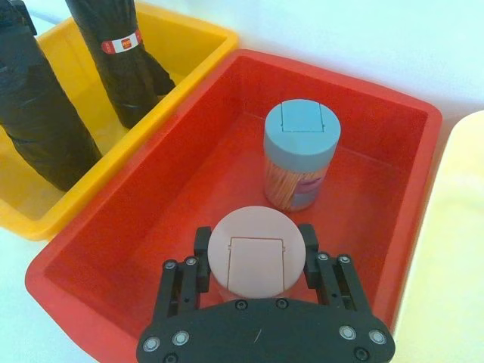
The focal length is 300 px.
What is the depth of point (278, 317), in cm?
10.4
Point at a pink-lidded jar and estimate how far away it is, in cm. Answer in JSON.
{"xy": [256, 261], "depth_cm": 14.6}
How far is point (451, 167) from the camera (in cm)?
24.9
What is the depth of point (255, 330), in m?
0.099
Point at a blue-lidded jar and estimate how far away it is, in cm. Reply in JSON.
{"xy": [302, 151], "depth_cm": 18.1}
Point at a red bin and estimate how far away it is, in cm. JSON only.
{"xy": [393, 228], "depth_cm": 16.7}
